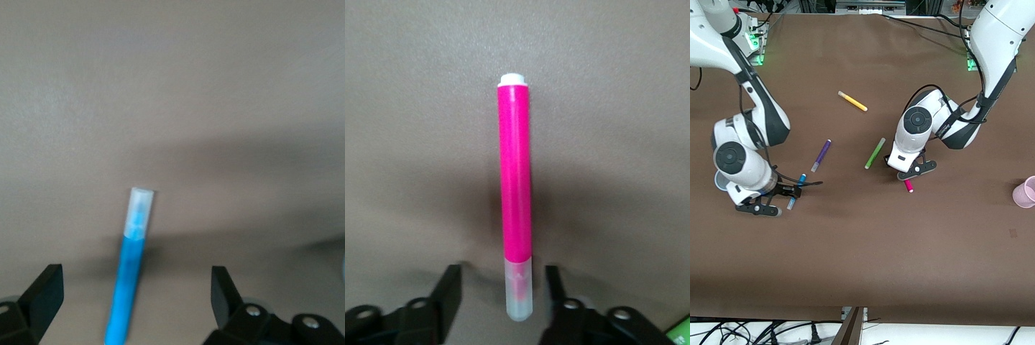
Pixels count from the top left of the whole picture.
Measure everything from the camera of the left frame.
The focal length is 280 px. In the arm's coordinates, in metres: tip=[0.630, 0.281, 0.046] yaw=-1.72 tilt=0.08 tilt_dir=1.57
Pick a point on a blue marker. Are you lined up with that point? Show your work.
Blue marker: at (128, 266)
Spot straight below the gripper: (148, 243)
Gap right in the picture ≈ -0.015 m
Gap up in the picture ≈ -0.017 m
Picture right, in the arm's axes = (cos(yaw), sin(yaw)) = (cos(-1.72), sin(-1.72)) = (-0.149, -0.989)
Picture up, in the arm's axes = (-sin(yaw), cos(yaw)) = (0.989, -0.149)
Move = gap right × picture right + gap up × picture up = -0.015 × (-0.149, -0.989) + (-0.017) × (0.989, -0.149) = (-0.015, 0.017) m
Goal = tip + move = (0.630, 0.281) + (-0.015, 0.017) = (0.615, 0.298) m
Distance to move = √((-0.015)² + 0.017²) = 0.023 m
Lined up (within 0.02 m)? 0.023 ≥ 0.02, so no
